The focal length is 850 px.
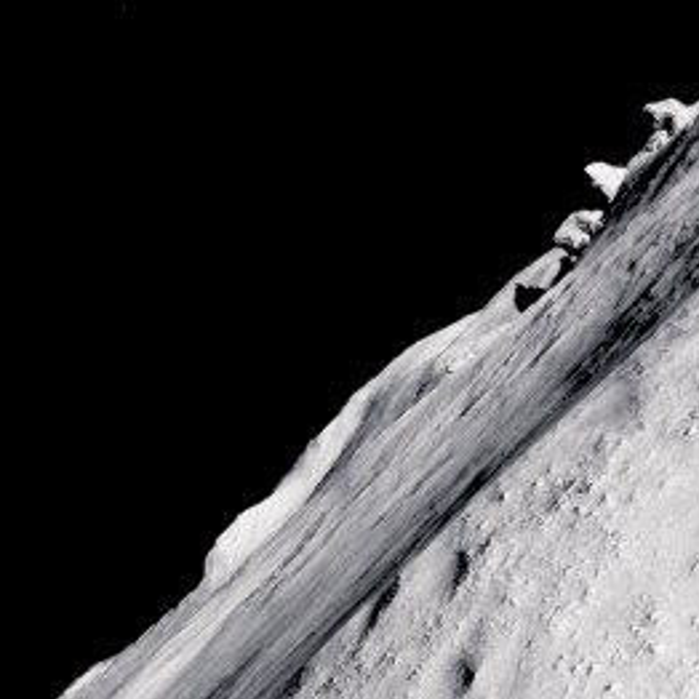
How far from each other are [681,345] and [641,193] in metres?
32.2

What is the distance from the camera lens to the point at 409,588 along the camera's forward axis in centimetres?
766

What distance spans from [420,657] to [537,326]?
19040 mm

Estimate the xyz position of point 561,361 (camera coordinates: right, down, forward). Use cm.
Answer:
(425, 27, 1645)

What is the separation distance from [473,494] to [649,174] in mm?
35754

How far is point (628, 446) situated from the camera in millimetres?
6930

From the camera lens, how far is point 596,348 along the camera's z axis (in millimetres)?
13514

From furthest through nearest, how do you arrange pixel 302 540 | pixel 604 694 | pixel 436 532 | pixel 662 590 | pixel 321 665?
pixel 302 540
pixel 436 532
pixel 321 665
pixel 662 590
pixel 604 694

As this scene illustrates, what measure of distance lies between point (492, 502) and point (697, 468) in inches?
86.9

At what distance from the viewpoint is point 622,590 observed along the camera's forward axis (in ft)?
17.7

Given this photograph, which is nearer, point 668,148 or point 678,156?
point 678,156

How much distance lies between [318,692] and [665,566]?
361 cm

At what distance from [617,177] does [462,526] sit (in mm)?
57220

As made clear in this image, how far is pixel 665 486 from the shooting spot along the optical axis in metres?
6.07

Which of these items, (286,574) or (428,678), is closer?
(428,678)

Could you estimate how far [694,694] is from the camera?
4.26m

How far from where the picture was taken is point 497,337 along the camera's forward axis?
31513 millimetres

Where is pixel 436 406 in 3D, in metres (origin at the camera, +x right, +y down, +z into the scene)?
(2.86, 1.88, 26.71)

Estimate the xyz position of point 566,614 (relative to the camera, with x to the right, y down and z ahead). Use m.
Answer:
(1.50, 1.82, 5.58)

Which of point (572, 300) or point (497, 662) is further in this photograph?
point (572, 300)

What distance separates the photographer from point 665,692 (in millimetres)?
4412

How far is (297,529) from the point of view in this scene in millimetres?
27419

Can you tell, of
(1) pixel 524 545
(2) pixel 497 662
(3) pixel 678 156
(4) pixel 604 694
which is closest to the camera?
(4) pixel 604 694
